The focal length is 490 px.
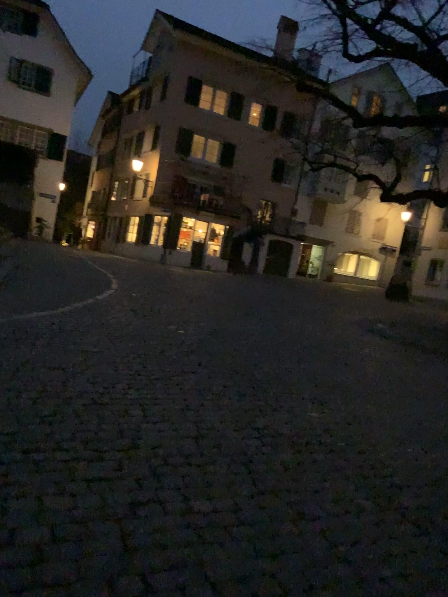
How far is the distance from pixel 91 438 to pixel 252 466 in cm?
100

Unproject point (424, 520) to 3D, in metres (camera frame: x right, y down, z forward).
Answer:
(1.12, 1.27, 2.74)

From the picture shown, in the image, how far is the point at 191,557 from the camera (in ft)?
6.73

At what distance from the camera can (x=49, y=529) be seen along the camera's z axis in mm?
2055

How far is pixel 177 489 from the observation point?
2.59m

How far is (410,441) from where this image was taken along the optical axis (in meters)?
4.12

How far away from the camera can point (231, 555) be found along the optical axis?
83.2 inches

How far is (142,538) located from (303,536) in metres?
0.78

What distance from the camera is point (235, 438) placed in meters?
3.47

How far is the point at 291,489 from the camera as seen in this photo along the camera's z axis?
9.32 ft

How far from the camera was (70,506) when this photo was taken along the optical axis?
7.39 ft

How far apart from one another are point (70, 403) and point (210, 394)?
1315 mm

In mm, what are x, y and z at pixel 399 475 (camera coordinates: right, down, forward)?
(1188, 1243, 3336)

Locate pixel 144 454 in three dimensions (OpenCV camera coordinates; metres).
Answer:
(-0.47, 0.97, 2.93)

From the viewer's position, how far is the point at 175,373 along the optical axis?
490 cm
